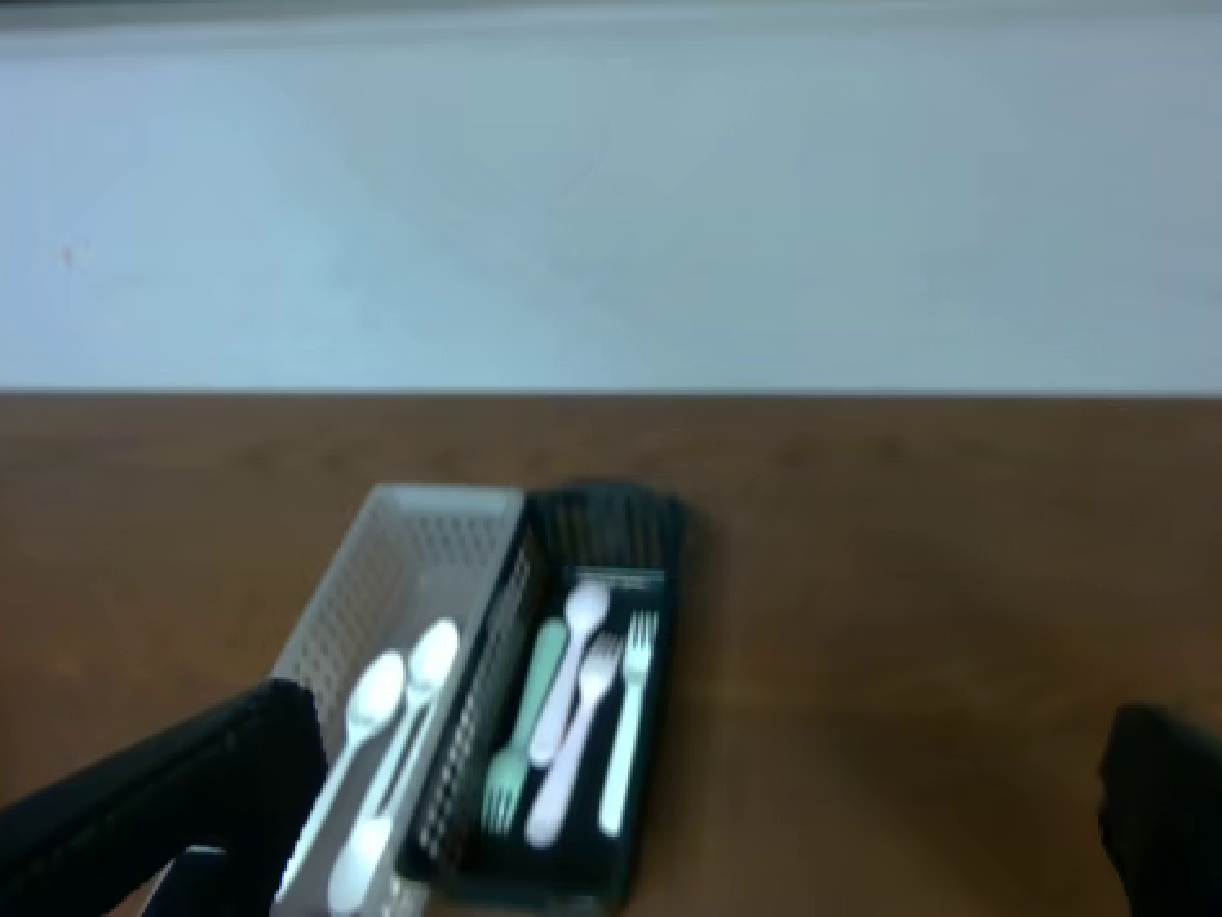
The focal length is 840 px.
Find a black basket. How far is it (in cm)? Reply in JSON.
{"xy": [600, 530], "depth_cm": 66.3}
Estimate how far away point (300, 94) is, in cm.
67.5
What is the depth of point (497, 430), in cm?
84.0
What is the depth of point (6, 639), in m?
0.682
